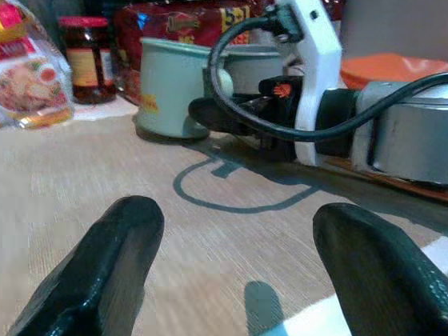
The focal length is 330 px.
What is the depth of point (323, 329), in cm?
13.2
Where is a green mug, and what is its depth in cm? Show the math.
Pixel: (172, 64)
Edge pixels: (171, 137), (177, 42)
Apparent size = sqrt((177 - 171)**2 + (137 - 42)**2) = 95 px
Physical size ~ 8.2 cm
Distance from the camera = focal length * physical size / apparent size = 330 * 8.2 / 95 = 28.5 cm
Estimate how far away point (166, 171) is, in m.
0.26
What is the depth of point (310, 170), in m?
0.26
